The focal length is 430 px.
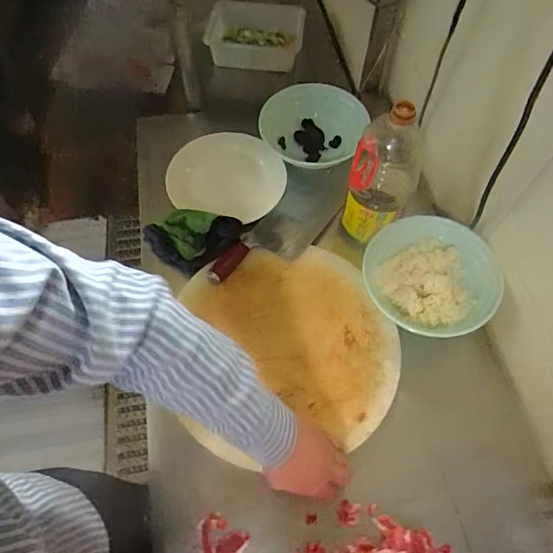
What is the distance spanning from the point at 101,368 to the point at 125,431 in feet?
1.79

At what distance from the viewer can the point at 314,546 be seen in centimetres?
58.8

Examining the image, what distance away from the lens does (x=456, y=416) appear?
0.73 metres

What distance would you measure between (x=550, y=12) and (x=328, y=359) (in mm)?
625

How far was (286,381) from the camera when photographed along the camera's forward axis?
26.79 inches

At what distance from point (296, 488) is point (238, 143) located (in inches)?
26.77

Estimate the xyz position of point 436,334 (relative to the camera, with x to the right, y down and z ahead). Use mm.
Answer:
(249, 89, 662)

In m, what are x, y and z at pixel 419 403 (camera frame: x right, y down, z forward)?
(0.253, 0.224, 0.754)

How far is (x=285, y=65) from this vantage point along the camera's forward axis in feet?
4.23

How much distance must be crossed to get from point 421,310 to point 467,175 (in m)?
0.34

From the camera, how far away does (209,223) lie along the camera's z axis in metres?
0.80

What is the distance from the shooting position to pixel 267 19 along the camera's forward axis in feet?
4.49

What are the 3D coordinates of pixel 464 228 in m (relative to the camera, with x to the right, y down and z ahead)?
(0.330, -0.084, 0.750)

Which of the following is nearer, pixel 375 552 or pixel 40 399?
pixel 375 552

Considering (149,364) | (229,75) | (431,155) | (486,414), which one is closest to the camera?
(149,364)

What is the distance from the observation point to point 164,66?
93.58 inches

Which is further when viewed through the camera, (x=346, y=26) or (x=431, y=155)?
(x=346, y=26)

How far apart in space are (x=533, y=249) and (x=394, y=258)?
8.49 inches

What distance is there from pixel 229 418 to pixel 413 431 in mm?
430

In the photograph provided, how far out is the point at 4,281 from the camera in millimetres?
247

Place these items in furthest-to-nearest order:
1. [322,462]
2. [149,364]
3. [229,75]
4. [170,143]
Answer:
[229,75] → [170,143] → [322,462] → [149,364]

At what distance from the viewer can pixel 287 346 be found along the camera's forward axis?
0.71 meters

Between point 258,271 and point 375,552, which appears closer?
point 375,552
